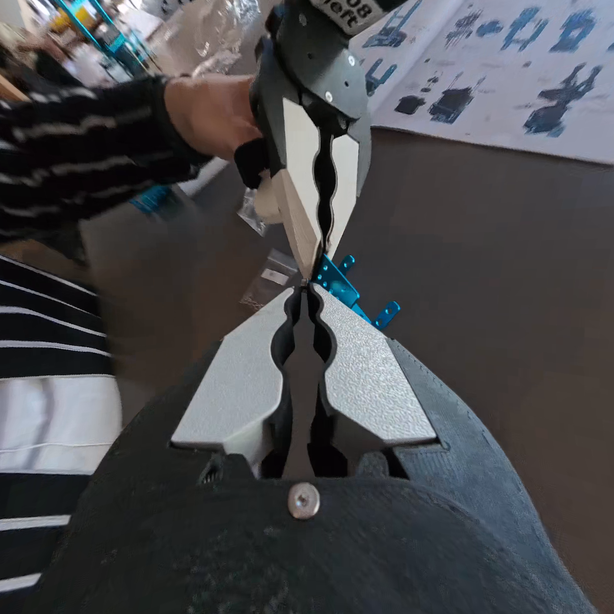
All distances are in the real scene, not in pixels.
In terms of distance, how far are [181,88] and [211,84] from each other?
3.0 cm

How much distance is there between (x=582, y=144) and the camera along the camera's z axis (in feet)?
0.659

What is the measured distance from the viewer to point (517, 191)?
0.678 ft

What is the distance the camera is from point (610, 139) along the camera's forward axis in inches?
7.69

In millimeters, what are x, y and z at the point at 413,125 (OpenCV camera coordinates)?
(105, -179, 271)

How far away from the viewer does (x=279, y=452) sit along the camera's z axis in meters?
0.198

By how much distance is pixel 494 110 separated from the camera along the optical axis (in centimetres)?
24.2

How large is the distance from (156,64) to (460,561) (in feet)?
3.059

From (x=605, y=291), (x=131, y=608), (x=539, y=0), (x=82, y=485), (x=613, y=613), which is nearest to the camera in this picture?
(x=131, y=608)

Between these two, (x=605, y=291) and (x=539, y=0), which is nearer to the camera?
(x=605, y=291)

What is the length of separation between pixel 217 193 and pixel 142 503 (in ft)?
1.208

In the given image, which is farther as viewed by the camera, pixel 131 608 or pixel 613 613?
pixel 613 613

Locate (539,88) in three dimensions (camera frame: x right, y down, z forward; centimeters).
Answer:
(19.9, -18.6, 23.4)

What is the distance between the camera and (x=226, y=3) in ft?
1.770

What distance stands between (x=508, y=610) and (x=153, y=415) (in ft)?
0.252

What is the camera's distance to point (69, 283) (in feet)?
1.098

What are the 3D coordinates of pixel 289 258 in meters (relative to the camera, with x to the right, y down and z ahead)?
(-0.017, -0.047, 0.267)

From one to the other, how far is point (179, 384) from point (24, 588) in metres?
0.208

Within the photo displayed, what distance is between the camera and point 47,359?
24.0cm

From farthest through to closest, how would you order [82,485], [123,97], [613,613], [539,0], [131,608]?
[539,0]
[123,97]
[82,485]
[613,613]
[131,608]

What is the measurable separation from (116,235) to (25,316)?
0.215 metres

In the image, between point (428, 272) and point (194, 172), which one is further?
point (194, 172)

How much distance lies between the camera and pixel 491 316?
18.0 cm
